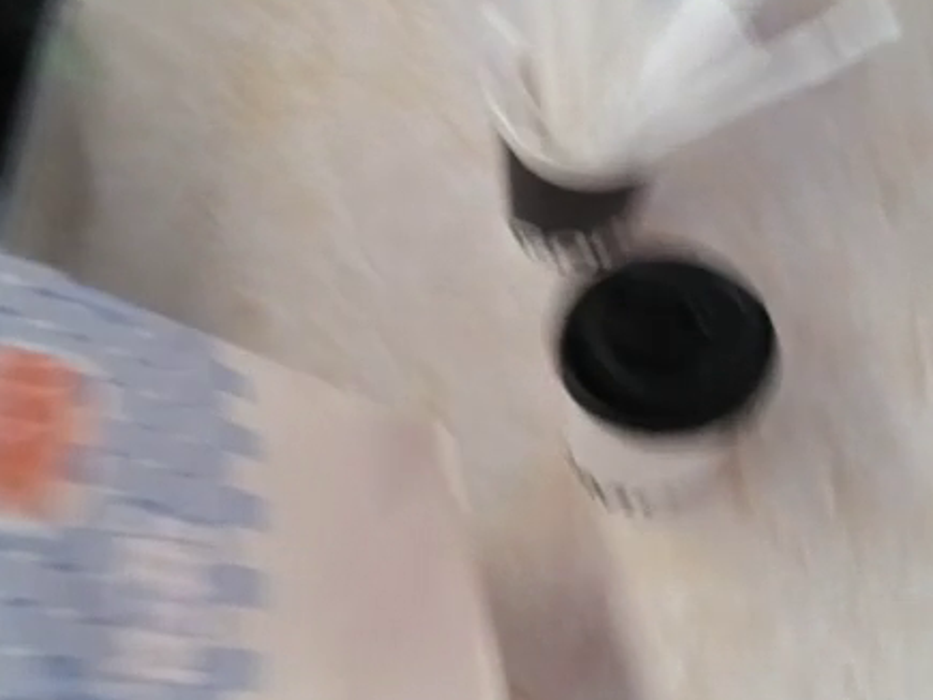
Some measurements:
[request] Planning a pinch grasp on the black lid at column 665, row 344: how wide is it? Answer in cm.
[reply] 8.3cm
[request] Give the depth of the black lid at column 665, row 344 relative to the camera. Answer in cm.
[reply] 40.8cm
